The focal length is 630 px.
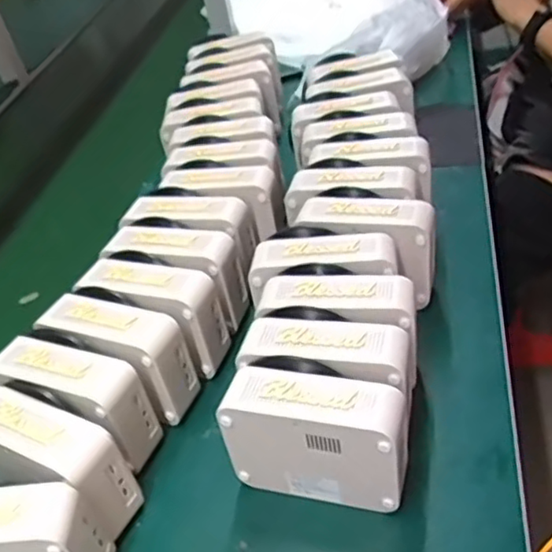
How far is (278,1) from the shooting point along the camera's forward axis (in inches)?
49.70

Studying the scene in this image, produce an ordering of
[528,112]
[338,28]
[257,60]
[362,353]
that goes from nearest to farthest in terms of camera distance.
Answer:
[362,353] → [257,60] → [528,112] → [338,28]

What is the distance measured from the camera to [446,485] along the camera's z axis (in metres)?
0.467

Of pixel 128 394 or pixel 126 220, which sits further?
pixel 126 220

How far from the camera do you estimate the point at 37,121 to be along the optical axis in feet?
5.408

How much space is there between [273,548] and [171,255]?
27.0 centimetres

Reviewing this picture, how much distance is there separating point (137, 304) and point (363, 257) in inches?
7.66

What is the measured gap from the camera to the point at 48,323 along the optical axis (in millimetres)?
525

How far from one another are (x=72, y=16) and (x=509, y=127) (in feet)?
4.188

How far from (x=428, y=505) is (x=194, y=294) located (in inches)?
10.01

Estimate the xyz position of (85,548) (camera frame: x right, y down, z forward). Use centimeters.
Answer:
(-12.8, 18.3, 40.8)

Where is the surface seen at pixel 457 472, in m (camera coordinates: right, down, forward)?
(0.140, 0.151, 0.470)

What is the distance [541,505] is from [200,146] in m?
1.059

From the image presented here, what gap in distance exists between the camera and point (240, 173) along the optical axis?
661mm

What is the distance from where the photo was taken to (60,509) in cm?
39.1

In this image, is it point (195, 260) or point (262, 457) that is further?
point (195, 260)

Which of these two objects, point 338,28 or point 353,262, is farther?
point 338,28

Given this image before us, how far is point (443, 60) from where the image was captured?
1.016 meters

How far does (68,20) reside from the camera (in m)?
1.844

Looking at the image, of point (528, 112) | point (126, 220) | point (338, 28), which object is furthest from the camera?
point (338, 28)

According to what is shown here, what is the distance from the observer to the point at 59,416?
17.46 inches

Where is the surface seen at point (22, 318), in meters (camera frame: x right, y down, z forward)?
(-0.287, 0.049, 0.716)

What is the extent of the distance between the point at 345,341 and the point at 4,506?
25.3cm
